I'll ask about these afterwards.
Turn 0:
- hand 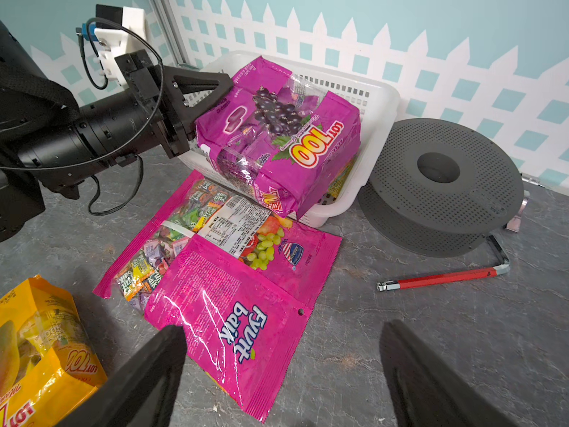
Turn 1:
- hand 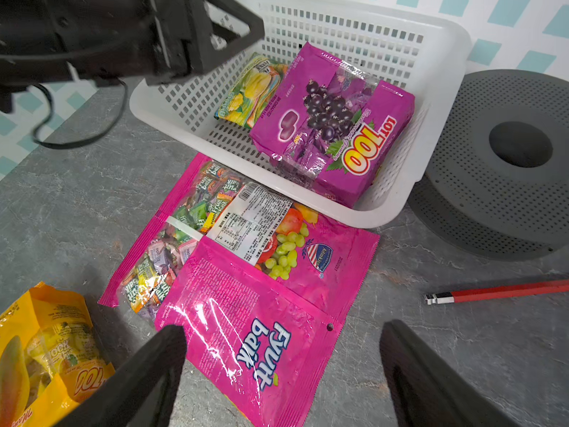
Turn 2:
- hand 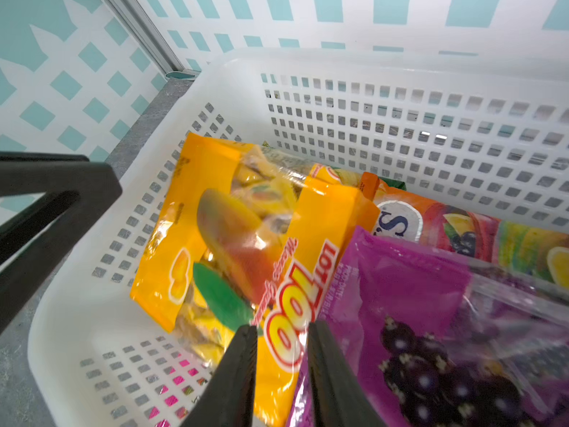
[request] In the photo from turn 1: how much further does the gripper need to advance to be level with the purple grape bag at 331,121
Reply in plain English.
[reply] The approach depth from the fingertips to the purple grape bag at 331,121 is about 232 millimetres.
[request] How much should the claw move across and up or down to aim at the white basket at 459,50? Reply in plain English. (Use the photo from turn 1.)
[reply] Pointing the fingers straight at the white basket at 459,50 calls for a shift of 194 millimetres to the right and 110 millimetres up.
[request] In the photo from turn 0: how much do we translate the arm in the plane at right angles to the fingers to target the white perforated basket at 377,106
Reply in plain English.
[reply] Before approaching the white perforated basket at 377,106, the arm must first move 158 millimetres to the right and 42 millimetres up.
